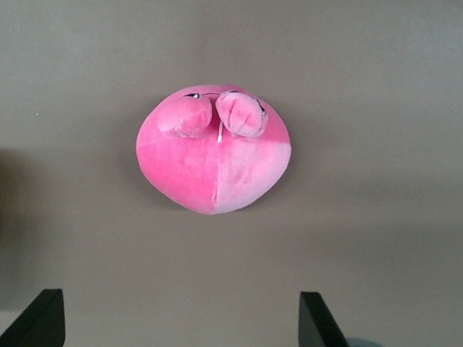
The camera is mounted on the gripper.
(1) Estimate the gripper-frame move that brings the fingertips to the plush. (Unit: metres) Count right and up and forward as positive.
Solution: 0.014, 0.041, 0.266
